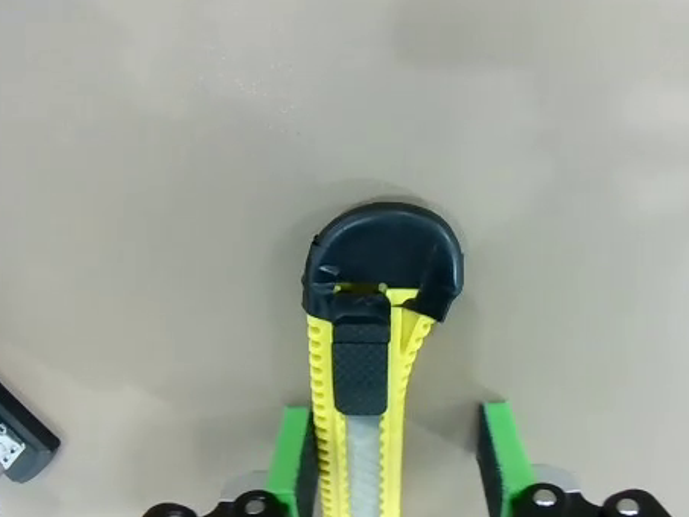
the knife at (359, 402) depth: 0.135 meters
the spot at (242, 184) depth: 0.130 meters
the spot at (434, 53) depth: 0.114 meters
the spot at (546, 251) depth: 0.130 meters
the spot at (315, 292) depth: 0.127 meters
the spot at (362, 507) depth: 0.155 meters
